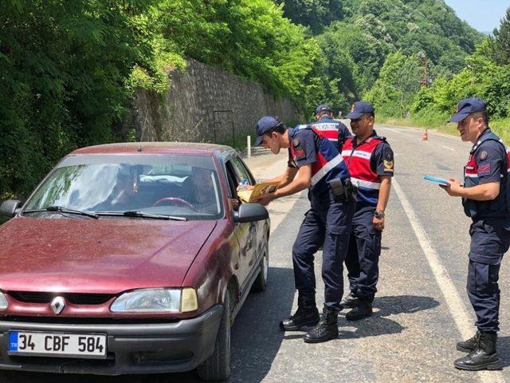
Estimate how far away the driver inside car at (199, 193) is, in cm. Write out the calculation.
Edges: (201, 167), (201, 212)
Real span: about 34.7 cm
Apparent span = 212 - 167 = 45 px
Focal length: about 580 px
Distance from the camera = focal length * real span / apparent span = 580 * 34.7 / 45 = 447.2 cm
